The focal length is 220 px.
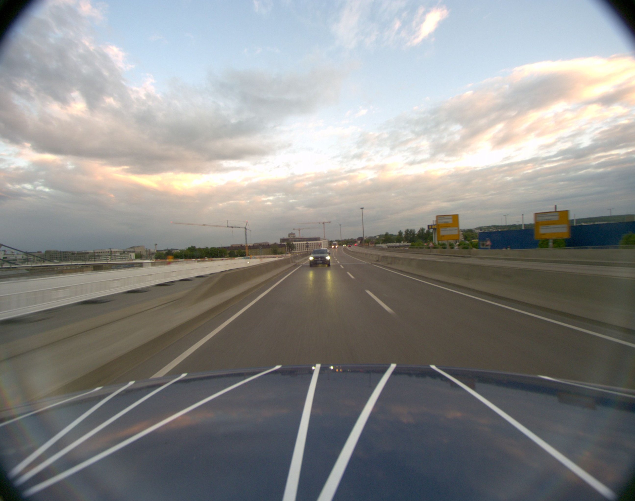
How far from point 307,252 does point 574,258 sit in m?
33.8

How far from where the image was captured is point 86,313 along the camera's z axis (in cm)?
692

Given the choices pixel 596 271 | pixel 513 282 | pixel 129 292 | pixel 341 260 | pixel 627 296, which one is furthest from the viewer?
pixel 341 260

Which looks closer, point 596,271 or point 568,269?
point 596,271

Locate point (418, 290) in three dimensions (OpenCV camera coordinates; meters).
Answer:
(3.87, 1.43, 8.63)

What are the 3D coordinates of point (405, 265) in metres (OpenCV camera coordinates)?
(5.98, 0.84, 15.29)

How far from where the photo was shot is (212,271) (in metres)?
18.4

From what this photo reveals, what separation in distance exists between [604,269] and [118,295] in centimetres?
2266

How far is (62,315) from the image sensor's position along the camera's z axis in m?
6.69

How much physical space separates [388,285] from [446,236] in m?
25.5

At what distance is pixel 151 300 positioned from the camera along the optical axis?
8.70 m

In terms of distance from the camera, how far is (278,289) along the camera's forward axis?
955 cm

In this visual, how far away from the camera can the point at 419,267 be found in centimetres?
1307

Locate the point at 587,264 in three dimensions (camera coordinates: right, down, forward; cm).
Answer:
(1469, 63, 1220)

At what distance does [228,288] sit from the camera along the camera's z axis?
7.79 m

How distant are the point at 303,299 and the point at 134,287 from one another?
8.22 meters

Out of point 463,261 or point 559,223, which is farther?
point 559,223

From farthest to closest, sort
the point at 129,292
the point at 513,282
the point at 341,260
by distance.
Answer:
the point at 341,260 → the point at 129,292 → the point at 513,282

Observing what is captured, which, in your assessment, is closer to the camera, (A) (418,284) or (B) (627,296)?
(B) (627,296)

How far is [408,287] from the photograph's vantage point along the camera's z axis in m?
9.37

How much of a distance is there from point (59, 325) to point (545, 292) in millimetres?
12434

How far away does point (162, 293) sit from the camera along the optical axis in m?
10.2

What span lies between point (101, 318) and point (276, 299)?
488 centimetres
